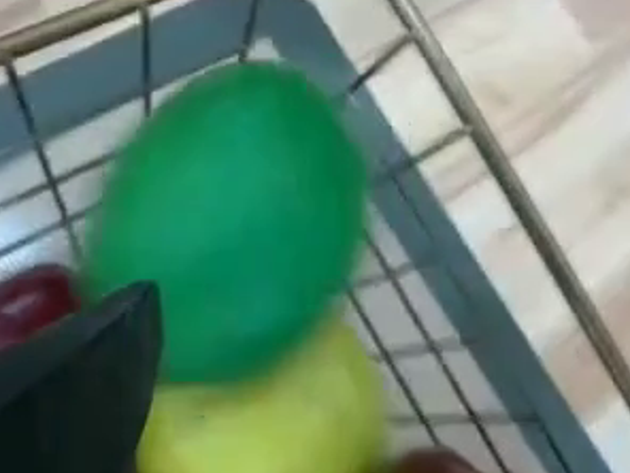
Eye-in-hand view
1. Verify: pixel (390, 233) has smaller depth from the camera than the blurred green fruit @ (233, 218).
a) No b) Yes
a) No
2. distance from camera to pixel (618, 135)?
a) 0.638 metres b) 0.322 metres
b) 0.322 metres
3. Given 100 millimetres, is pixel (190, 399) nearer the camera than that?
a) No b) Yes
a) No
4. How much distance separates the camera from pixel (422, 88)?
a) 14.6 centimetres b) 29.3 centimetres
b) 29.3 centimetres
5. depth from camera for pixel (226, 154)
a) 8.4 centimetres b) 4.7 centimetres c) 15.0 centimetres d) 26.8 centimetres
c) 15.0 centimetres
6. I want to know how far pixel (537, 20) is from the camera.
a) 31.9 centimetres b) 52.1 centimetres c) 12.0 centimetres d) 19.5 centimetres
a) 31.9 centimetres
